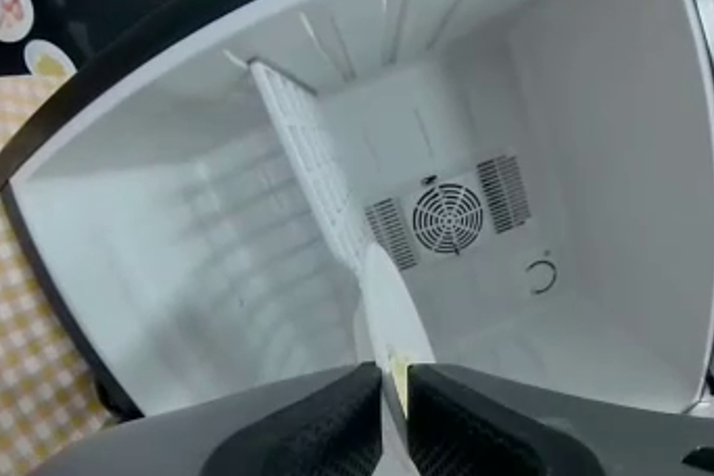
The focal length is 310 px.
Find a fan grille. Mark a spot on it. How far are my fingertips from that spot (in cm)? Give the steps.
Where the fingertips would meet: pixel (412, 359), depth ≈ 11.0 cm
Fan grille: pixel (445, 220), depth ≈ 34.5 cm
Forward = object depth - fingertip depth = 34.5 - 11.0 = 23.5 cm
Right of the fingertips ≈ 5.3 cm
Down from the fingertips ≈ -4.7 cm
Straight-line distance = sqrt(forward^2 + right^2 + down^2) = sqrt(23.5^2 + 5.3^2 + (-4.7)^2) = 24.5 cm
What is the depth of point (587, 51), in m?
0.198
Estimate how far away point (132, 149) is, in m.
0.183
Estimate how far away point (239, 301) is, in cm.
32.7
